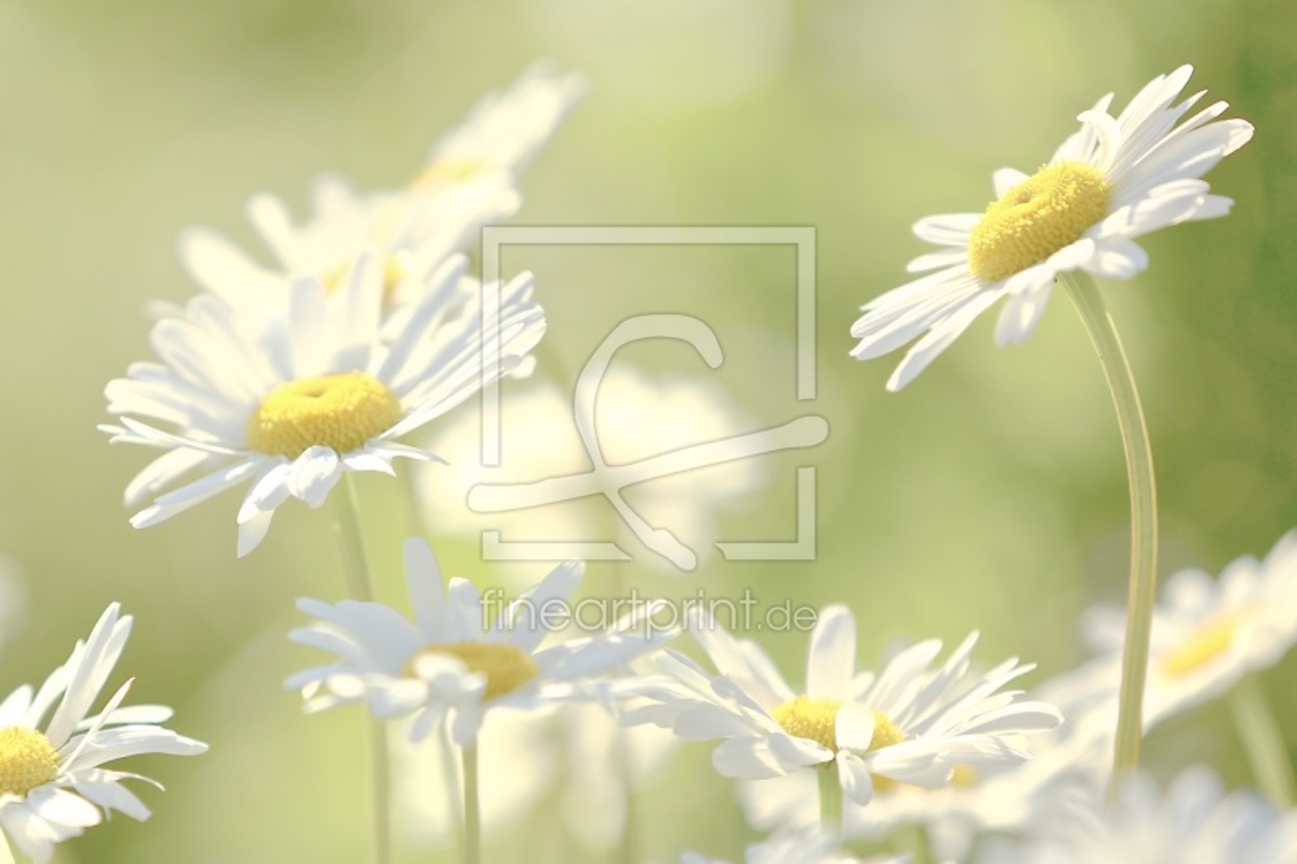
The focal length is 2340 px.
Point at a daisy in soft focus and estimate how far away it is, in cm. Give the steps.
Position in the image: (842, 710)
Edge pixels: (628, 688), (1056, 723)
Size in the image = √((1056 − 628)² + (723 − 688)²) = 429 px
True size ≈ 4.4 cm
Distance = focal length × true size ÷ size in the image = 2340 × 4.4 ÷ 429 = 24.0 cm
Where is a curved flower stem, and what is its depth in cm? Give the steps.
Position in the image: (1140, 516)
Edge pixels: (1082, 273), (1135, 764)
Size in the image = √((1135 − 1082)² + (764 − 273)²) = 494 px
True size ≈ 4.8 cm
Distance = focal length × true size ÷ size in the image = 2340 × 4.8 ÷ 494 = 22.7 cm
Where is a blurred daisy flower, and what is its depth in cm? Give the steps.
Position in the image: (305, 389)
Edge pixels: (114, 441), (542, 312)
Size in the image = √((542 − 114)² + (441 − 312)²) = 447 px
True size ≈ 5.3 cm
Distance = focal length × true size ÷ size in the image = 2340 × 5.3 ÷ 447 = 27.7 cm
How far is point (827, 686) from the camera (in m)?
0.256
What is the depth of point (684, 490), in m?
0.380
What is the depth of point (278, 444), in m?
0.275
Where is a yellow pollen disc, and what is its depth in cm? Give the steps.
Position in the image: (323, 414)
Edge pixels: (248, 428), (399, 401)
Size in the image = √((399 − 248)² + (428 − 401)²) = 153 px
True size ≈ 1.8 cm
Distance = focal length × true size ÷ size in the image = 2340 × 1.8 ÷ 153 = 27.5 cm
